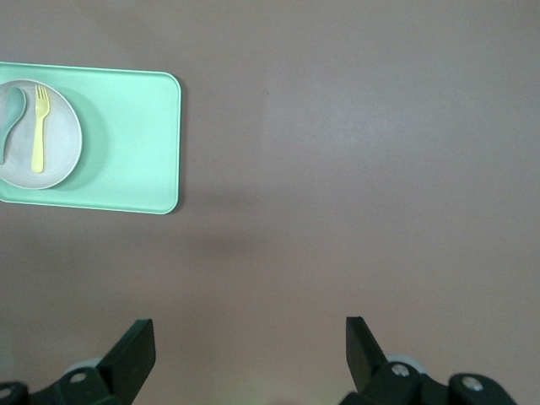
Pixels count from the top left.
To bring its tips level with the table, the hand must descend 18.6 in.
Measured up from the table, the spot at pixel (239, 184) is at 0.0 in.
